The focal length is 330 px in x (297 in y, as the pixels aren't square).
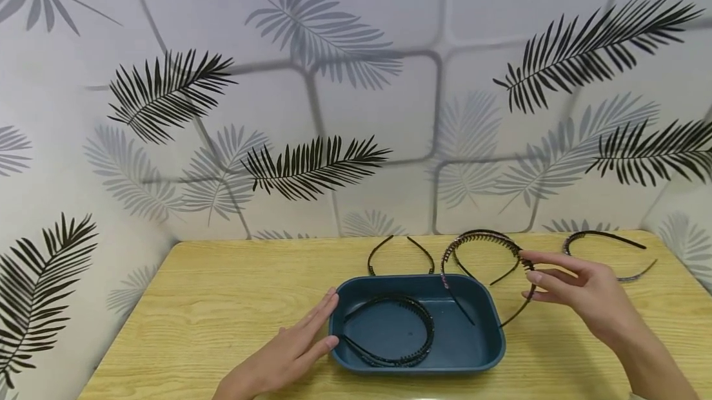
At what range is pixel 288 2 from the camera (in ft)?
1.431

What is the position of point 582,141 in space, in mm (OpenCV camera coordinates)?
(367, -104, 548)

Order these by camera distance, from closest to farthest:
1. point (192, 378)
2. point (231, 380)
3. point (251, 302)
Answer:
point (231, 380), point (192, 378), point (251, 302)

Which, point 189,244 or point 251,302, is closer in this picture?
point 251,302

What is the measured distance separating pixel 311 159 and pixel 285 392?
41.2 centimetres

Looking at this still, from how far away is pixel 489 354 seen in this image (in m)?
0.486

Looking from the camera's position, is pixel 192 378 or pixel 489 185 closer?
pixel 192 378

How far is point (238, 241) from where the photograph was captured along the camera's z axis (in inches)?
28.91

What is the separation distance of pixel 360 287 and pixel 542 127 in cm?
41.2

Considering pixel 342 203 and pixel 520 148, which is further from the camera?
pixel 342 203

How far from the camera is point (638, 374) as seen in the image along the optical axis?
1.148 feet

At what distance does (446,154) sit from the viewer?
0.583 metres

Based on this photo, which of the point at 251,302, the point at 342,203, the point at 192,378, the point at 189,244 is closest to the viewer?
the point at 192,378

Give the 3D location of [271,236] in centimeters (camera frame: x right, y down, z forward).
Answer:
(-18.6, 9.1, 72.8)

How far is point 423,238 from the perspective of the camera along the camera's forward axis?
2.261ft

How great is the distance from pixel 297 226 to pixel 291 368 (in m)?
0.346

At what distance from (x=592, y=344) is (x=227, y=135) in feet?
2.215

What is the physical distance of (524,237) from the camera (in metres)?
0.677

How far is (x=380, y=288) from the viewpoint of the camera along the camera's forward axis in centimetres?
57.4

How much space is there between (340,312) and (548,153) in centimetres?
45.5

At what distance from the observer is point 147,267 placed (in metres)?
0.660

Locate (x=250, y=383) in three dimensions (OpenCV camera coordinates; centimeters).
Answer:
(-12.9, 24.8, 39.6)

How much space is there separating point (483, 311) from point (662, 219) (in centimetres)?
40.0
